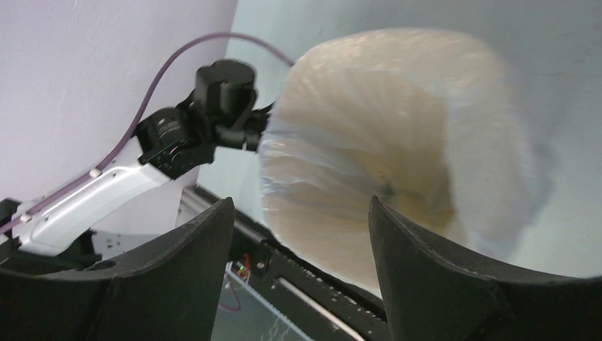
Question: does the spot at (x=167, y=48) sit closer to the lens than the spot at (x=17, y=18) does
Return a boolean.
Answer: false

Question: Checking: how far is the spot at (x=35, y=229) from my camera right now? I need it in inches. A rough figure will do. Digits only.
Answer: 14

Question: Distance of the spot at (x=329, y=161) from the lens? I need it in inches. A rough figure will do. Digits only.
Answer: 12

